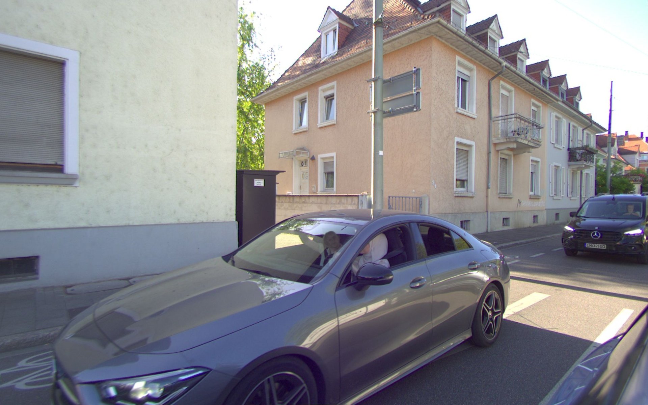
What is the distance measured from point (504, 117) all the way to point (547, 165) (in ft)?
20.1

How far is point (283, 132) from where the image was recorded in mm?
19413

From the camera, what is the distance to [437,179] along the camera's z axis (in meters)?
12.4

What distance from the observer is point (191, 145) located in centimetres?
663

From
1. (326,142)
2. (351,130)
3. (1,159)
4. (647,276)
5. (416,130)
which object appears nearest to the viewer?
(1,159)

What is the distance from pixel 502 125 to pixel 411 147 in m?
6.20

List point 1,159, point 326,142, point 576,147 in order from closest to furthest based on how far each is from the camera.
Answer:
1. point 1,159
2. point 326,142
3. point 576,147

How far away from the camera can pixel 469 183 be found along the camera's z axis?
1435 centimetres

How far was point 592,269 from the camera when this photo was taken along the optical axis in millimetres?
7420

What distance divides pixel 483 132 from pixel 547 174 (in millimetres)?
8741

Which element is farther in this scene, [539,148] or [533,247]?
[539,148]

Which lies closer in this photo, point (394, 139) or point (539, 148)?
point (394, 139)

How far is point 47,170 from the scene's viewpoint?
17.5ft

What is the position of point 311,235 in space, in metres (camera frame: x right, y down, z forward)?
(-0.09, 0.42, 4.00)

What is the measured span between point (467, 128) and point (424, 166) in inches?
124

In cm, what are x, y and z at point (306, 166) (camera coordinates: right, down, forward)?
(-73, -166, 1832)

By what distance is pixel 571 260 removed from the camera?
28.3 feet

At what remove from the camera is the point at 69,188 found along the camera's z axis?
211 inches

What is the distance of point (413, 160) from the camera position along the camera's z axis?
12.7 meters

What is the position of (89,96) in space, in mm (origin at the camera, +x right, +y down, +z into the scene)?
(-3801, -1618, 5532)

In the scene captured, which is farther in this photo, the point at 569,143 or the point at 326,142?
the point at 569,143

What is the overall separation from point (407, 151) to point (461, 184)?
3153mm

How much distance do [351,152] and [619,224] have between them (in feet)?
31.0
